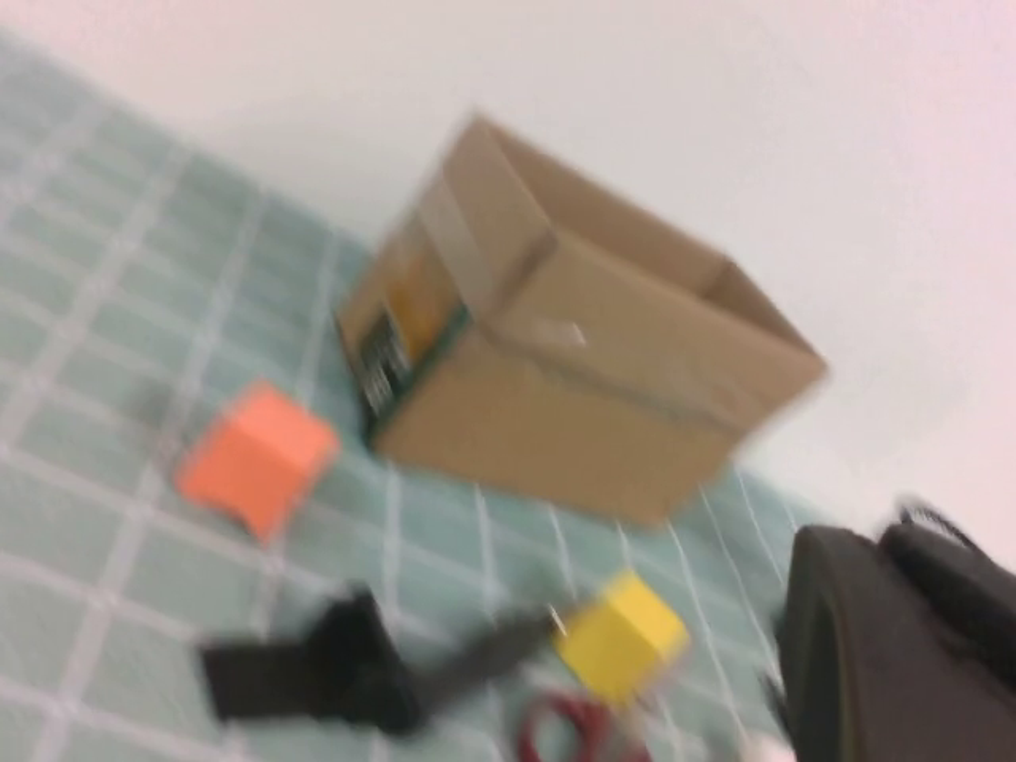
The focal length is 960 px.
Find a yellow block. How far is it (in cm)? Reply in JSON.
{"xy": [623, 637], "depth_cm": 39.3}
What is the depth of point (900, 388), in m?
0.70
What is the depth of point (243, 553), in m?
0.34
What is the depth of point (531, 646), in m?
0.38
